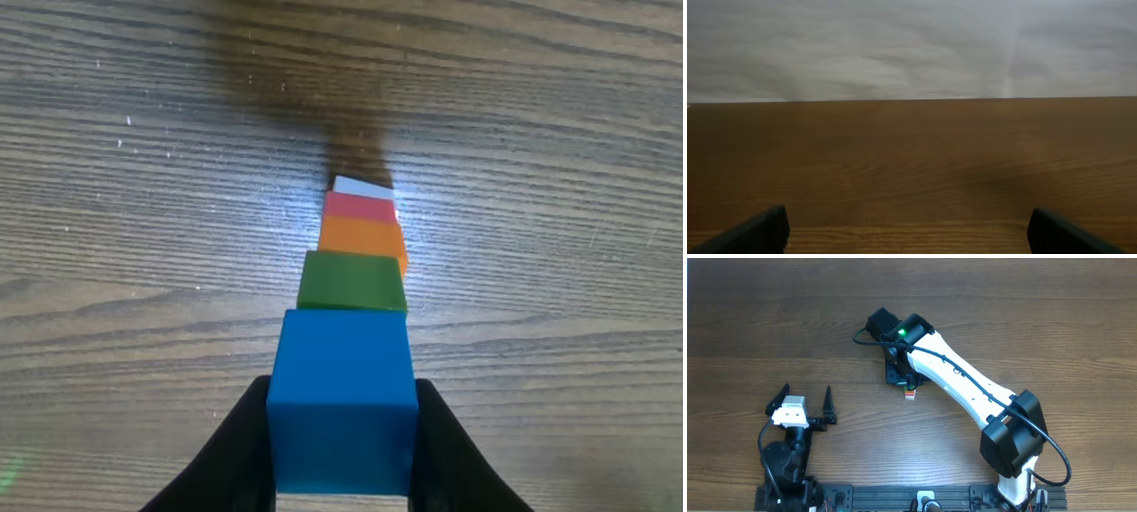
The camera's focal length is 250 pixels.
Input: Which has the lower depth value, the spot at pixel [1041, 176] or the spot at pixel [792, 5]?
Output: The spot at pixel [1041, 176].
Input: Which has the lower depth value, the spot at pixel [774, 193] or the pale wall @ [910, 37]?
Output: The spot at pixel [774, 193].
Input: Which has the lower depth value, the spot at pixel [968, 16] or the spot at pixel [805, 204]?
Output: The spot at pixel [805, 204].
